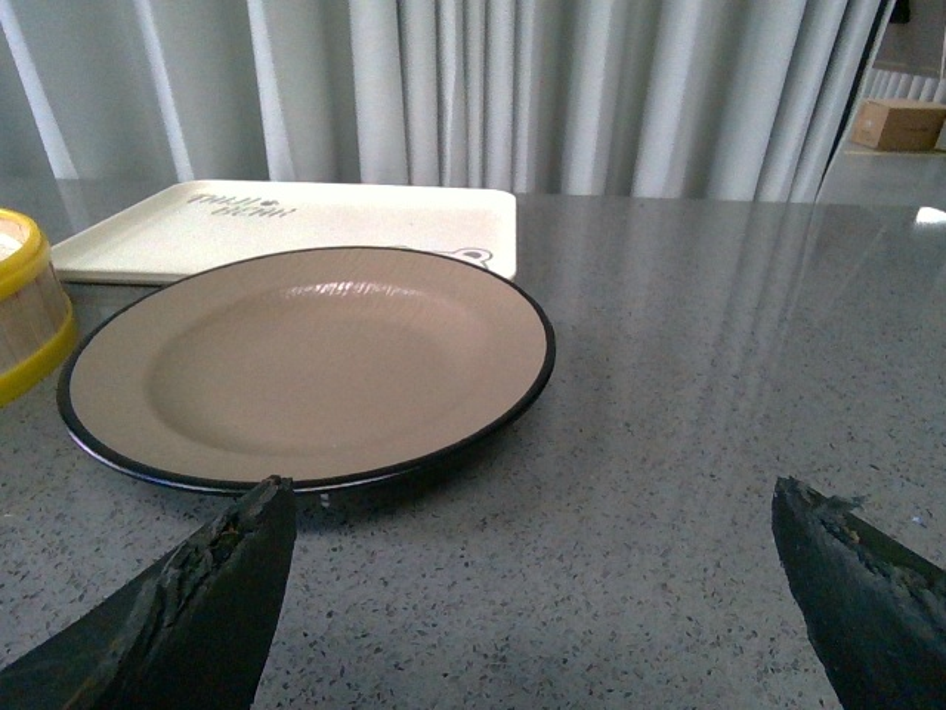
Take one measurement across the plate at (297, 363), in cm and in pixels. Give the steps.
Physical size: about 21.1 cm
Opposite edges: (60, 406), (553, 336)
Size in the image = sqrt((553 - 60)^2 + (406 - 336)^2) = 498 px
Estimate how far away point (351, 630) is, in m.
0.201
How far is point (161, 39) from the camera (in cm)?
62.8
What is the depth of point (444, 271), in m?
0.360
